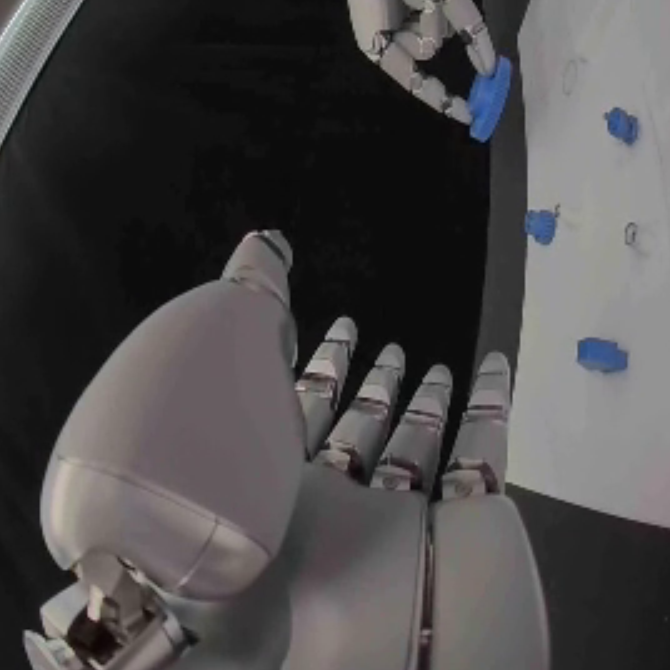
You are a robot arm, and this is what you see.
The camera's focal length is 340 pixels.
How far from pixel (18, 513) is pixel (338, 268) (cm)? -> 93.8 cm
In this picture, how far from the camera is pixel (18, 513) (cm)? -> 60.0 cm
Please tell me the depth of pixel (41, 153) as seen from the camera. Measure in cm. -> 76.3 cm
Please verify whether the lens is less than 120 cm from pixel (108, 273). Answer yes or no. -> Yes
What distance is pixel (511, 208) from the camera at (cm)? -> 31.3 cm
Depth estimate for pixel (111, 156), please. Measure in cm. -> 74.4 cm
